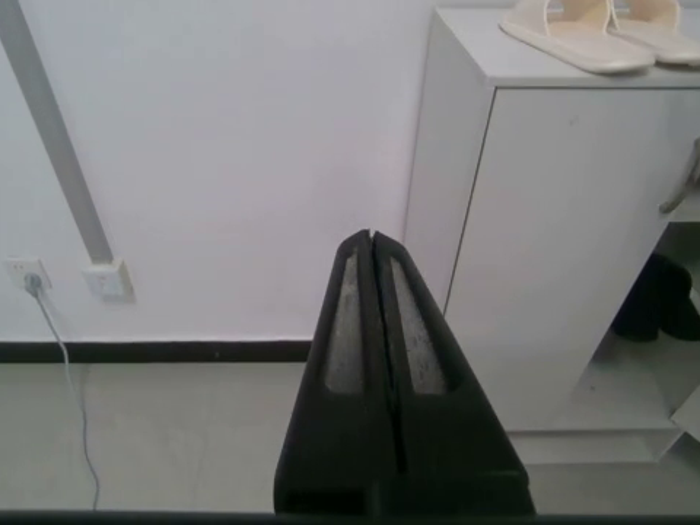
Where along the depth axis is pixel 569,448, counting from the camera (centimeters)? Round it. Looks like 91 centimeters.
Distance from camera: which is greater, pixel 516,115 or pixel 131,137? Pixel 131,137 sits farther back.
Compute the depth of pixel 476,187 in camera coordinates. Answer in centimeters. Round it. I'd say 47 centimeters.
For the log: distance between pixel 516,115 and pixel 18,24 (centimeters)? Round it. It comes to 61 centimeters.
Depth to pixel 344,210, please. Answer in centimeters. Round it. Estimated at 77 centimeters.
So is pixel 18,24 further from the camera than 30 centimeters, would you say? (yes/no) yes
